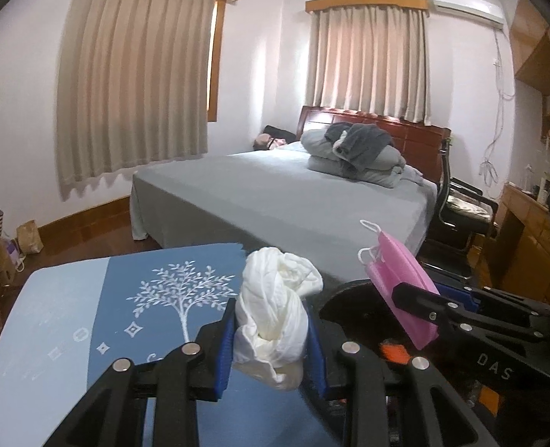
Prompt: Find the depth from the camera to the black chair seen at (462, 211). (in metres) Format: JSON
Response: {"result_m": 1.207}

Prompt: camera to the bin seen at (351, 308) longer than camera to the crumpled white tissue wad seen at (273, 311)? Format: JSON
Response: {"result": true}

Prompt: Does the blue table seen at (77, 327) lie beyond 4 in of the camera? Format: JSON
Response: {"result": true}

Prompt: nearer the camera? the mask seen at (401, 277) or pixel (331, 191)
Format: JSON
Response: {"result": "mask seen at (401, 277)"}

